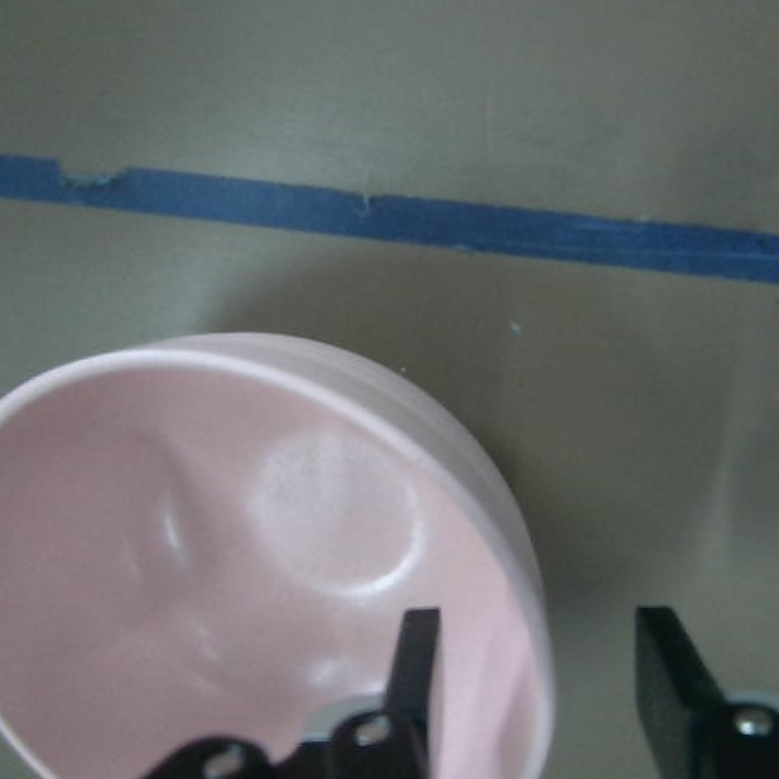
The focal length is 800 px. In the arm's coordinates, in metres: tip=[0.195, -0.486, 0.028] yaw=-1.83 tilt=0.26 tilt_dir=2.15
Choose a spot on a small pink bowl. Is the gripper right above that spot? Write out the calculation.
Small pink bowl: pixel (192, 531)
Going straight down, the gripper lands at: (538, 656)
Gap right in the picture ≈ -0.092 m
Gap up in the picture ≈ 0.005 m
Picture right, in the arm's axes = (cos(yaw), sin(yaw)) = (cos(-1.83), sin(-1.83)) = (-0.256, -0.967)
Picture up, in the arm's axes = (-sin(yaw), cos(yaw)) = (0.967, -0.256)
Move = gap right × picture right + gap up × picture up = -0.092 × (-0.256, -0.967) + 0.005 × (0.967, -0.256) = (0.028, 0.088) m
Target = tip + move = (0.195, -0.486) + (0.028, 0.088) = (0.223, -0.398) m
Length of the move = √(0.028² + 0.088²) = 0.092 m
Lined up (within 0.02 m)? 0.092 ≥ 0.02, so no
